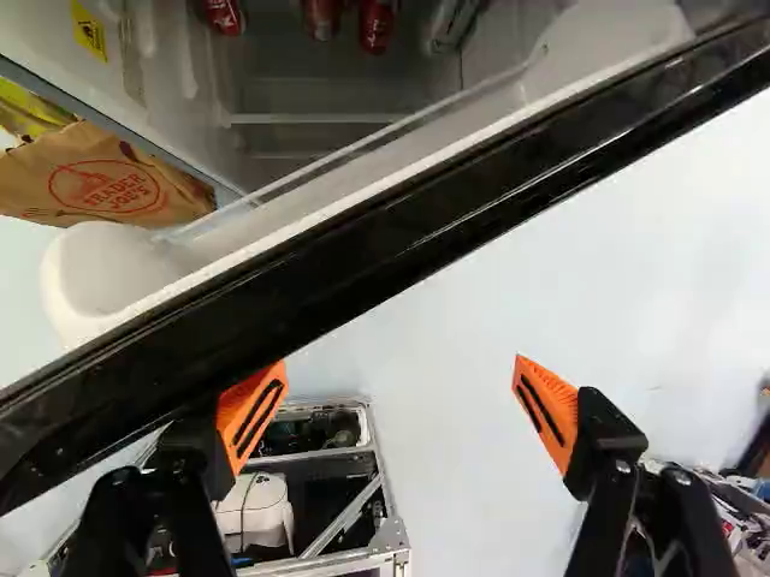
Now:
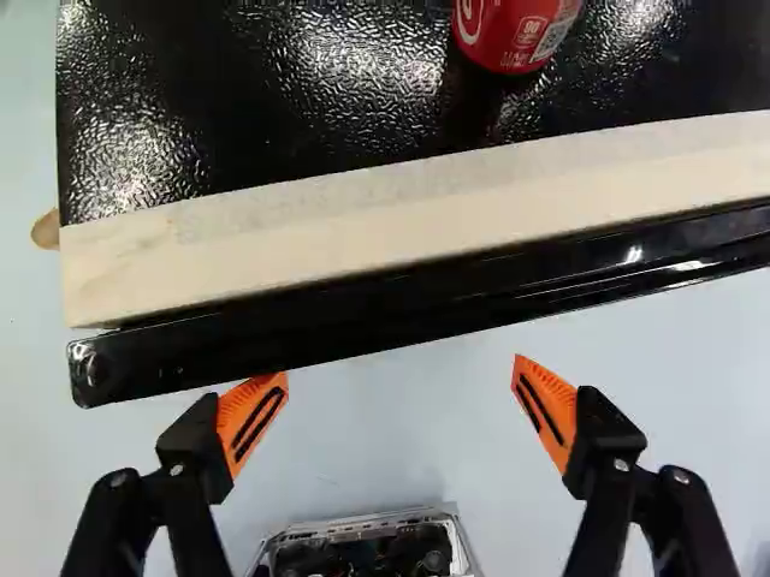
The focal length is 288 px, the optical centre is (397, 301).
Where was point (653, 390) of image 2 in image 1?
[560, 313]
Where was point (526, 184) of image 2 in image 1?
out of view
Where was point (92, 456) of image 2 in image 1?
out of view
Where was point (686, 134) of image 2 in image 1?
out of view
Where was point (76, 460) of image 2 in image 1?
out of view
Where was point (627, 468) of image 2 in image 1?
on the gripper
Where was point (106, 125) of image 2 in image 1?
out of view
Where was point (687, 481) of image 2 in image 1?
on the gripper
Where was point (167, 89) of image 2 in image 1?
out of view
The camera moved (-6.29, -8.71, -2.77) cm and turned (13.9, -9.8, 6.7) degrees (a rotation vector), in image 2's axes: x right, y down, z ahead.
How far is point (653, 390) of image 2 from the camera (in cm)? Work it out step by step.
In image 1: (560, 313)
Lens distortion: small
Without the rotation = (560, 313) rotated by (-13.9, 9.8, -6.7) degrees = (645, 365)
Shift in y = 365 - 390 = -25 px
Pixels from centre = 365 - 301 = 64 px
Depth = (focal length · move down - pixels from centre · move ahead) / shift = (288 · (-8.71) - 64 · (-2.77)) / (-25) = (-2508.48 - (-177.28)) / (-25) = -2331.2 / (-25) = 93.2 cm
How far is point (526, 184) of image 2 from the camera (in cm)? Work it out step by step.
In image 1: out of view, so can't triangulate
Estimated depth ≈ 14.6 cm
